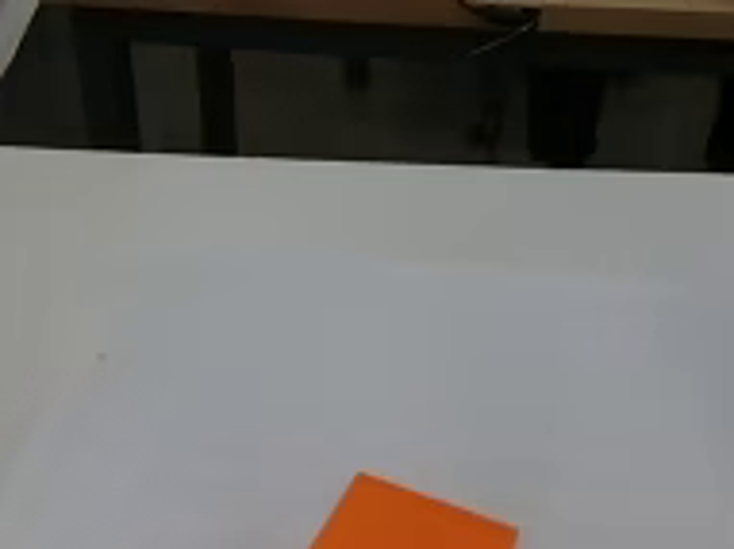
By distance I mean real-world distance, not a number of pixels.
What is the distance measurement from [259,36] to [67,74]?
23.05 inches

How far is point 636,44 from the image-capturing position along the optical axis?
1.157 meters

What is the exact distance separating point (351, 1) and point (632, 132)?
3.805 feet

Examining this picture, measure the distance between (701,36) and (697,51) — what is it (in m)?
0.025

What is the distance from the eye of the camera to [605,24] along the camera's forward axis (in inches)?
44.70

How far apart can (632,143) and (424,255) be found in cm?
159.5

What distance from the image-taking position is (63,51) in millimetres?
1672

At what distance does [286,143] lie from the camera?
222.6 cm

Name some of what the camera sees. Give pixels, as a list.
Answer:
- paper (190, 512)

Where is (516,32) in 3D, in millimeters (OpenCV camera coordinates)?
(144, -233, 1148)

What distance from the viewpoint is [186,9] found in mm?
1191

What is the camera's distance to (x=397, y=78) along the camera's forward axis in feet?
7.905

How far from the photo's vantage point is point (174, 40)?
4.005 feet

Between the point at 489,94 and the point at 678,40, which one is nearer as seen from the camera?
the point at 678,40

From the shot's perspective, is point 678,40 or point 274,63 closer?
point 678,40

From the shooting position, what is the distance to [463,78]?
2413mm

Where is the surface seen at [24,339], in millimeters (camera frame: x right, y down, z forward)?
(-178, 34, 602)
